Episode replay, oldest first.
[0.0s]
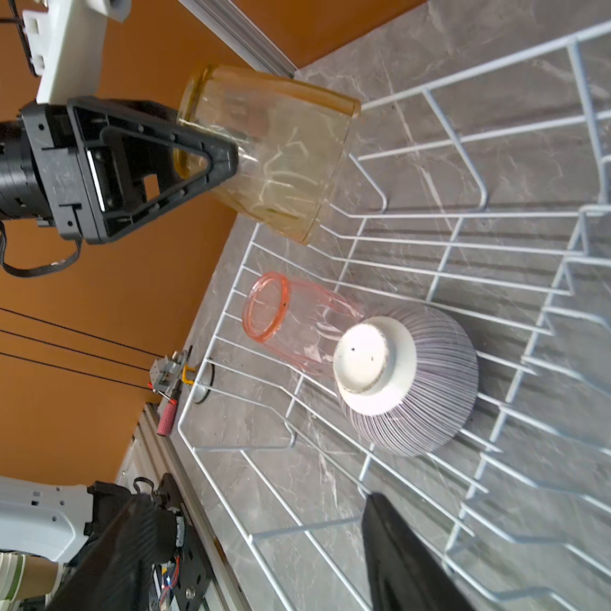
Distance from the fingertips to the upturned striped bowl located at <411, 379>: 17.5 cm.
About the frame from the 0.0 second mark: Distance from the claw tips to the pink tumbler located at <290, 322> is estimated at 21.9 cm.
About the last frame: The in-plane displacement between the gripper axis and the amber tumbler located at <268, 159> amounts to 0.5 cm right and 6.7 cm up.
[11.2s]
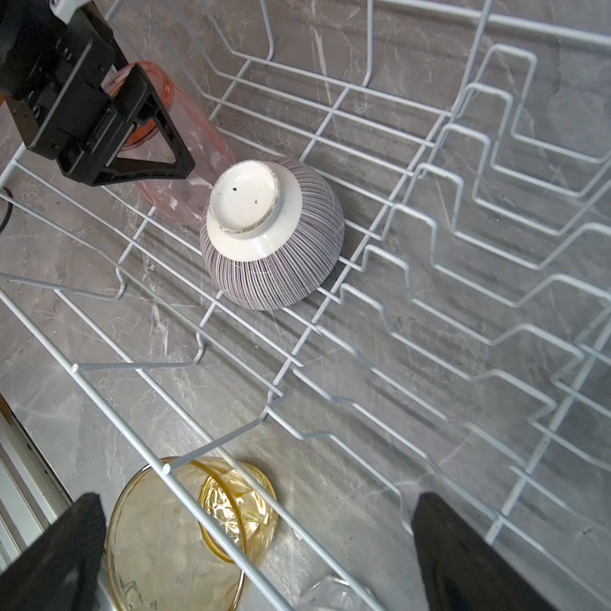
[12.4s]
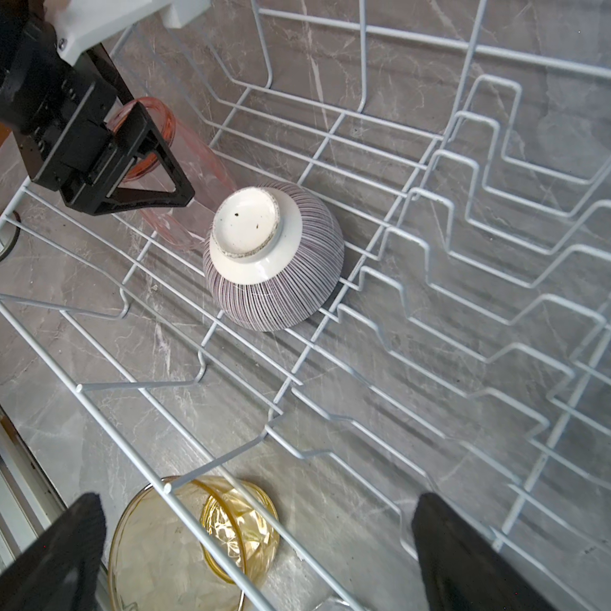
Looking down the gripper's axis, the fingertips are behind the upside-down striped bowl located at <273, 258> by 16.7 cm.
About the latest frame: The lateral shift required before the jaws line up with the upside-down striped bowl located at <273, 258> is 0.9 cm right.
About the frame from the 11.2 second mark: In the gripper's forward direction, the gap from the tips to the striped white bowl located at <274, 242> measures 16.4 cm.
